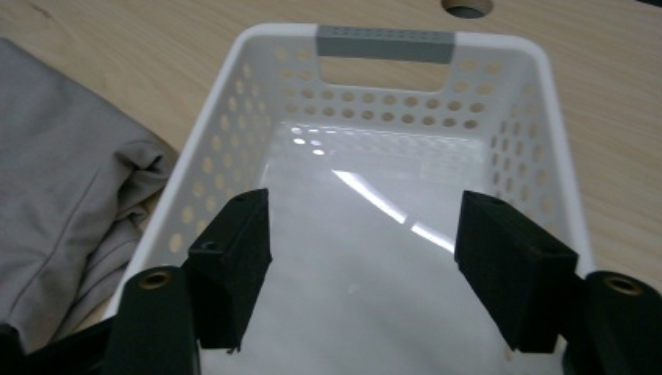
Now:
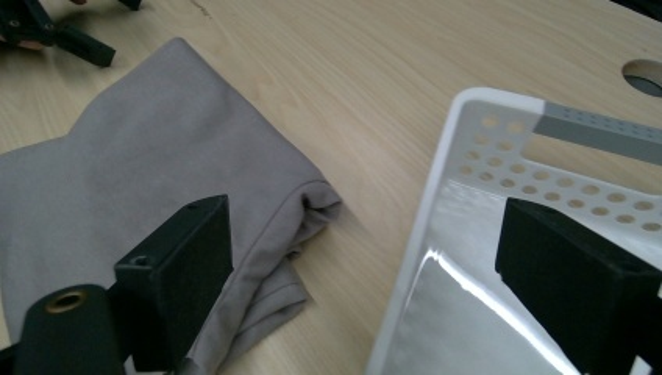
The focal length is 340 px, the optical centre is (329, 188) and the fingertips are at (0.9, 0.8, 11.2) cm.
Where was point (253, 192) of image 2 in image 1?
[87, 167]
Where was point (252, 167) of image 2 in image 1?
[90, 147]
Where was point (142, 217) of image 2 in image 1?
out of view
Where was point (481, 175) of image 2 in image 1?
[306, 110]
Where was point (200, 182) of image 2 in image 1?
[34, 170]
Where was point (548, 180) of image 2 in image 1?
[356, 99]
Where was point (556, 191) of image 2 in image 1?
[368, 108]
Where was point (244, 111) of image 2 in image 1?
[84, 99]
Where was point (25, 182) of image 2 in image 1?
out of view
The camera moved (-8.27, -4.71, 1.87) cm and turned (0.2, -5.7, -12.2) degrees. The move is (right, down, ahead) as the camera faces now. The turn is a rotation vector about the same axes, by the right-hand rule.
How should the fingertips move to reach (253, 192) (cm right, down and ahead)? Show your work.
Match in image 1: (87, 167)
Lens distortion: small
With the camera's turn undone = (87, 167) rotated by (-0.2, 5.7, 12.2) degrees = (144, 125)
Shift in x = 144 - 253 = -109 px
Pixels from centre = 144 - 329 = -185 px
Depth = (focal length · move right - pixels from centre · move ahead) / shift = (340 · (-8.27) - (-185) · 1.87) / (-109) = (-2811.8 - (-345.95)) / (-109) = -2465.85 / (-109) = 22.6 cm
Right of the camera = (x - centre x) · depth / focal length = (253 - 329) · 22.6 / 340 = -5.1 cm
Down from the camera = (y - centre y) · depth / focal length = (192 - 188) · 22.6 / 340 = 0.3 cm
From the fingertips = (right, down, depth) - fingertips = (-5.1, 0.3, 22.6) - (0.9, 0.8, 11.2) = (-6.0, -0.5, 11.4) cm
Between the fingers? no
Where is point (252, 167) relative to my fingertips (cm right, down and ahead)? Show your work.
Match in image 1: (90, 147)
Lens distortion: small
With the camera's turn undone = (90, 147) rotated by (-0.2, 5.7, 12.2) degrees = (150, 107)
Shift in x = 150 - 252 = -102 px
Pixels from centre = 150 - 329 = -179 px
Depth = (focal length · move right - pixels from centre · move ahead) / shift = (340 · (-8.27) - (-179) · 1.87) / (-102) = (-2811.8 - (-334.73)) / (-102) = -2477.07 / (-102) = 24.3 cm
Right of the camera = (x - centre x) · depth / focal length = (252 - 329) · 24.3 / 340 = -5.5 cm
Down from the camera = (y - centre y) · depth / focal length = (167 - 188) · 24.3 / 340 = -1.5 cm
From the fingertips = (right, down, depth) - fingertips = (-5.5, -1.5, 24.3) - (0.9, 0.8, 11.2) = (-6.4, -2.3, 13.1) cm
Between the fingers? no
